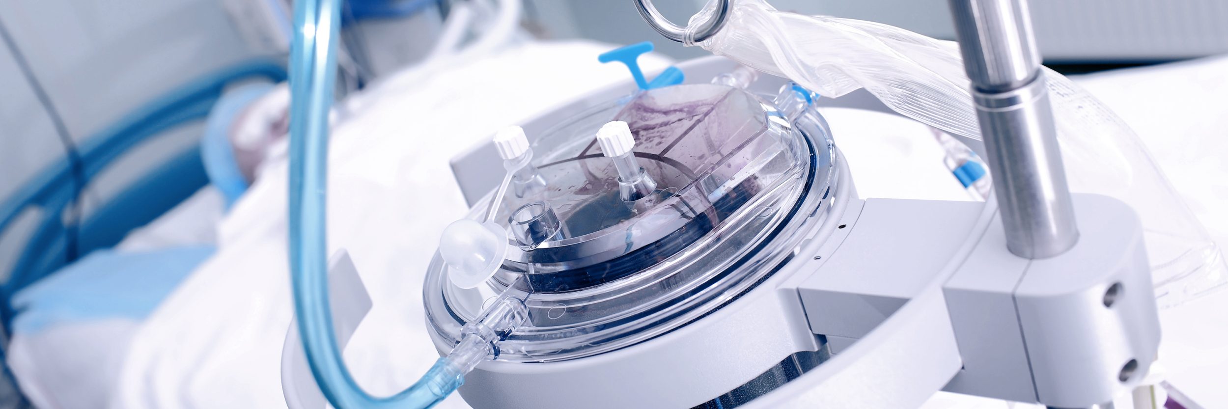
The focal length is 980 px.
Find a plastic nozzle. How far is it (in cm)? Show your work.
Pixel: (624, 161)
Opposite edges: (608, 122), (641, 198)
Size in pixels = √((641 − 608)² + (198 − 122)²) = 83 px
True size ≈ 2.4 cm
Distance from the camera = focal length × true size / size in pixels = 980 × 2.4 / 83 = 28.3 cm
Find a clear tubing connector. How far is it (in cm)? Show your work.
Pixel: (488, 333)
Opposite edges: (455, 368), (519, 299)
Size in pixels = √((519 − 455)² + (368 − 299)²) = 94 px
True size ≈ 2.7 cm
Distance from the camera = focal length × true size / size in pixels = 980 × 2.7 / 94 = 28.1 cm
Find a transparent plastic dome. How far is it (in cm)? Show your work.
Pixel: (657, 232)
Opposite edges: (436, 332), (823, 129)
Size in pixels = √((823 − 436)² + (332 − 129)²) = 437 px
True size ≈ 12.7 cm
Distance from the camera = focal length × true size / size in pixels = 980 × 12.7 / 437 = 28.5 cm
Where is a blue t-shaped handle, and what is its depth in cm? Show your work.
Pixel: (634, 65)
Opposite edges: (602, 53), (681, 82)
Size in pixels = √((681 − 602)² + (82 − 53)²) = 84 px
True size ≈ 3.1 cm
Distance from the camera = focal length × true size / size in pixels = 980 × 3.1 / 84 = 36.2 cm
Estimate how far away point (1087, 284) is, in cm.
21.0
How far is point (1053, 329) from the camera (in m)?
0.22
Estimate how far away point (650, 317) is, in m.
0.27
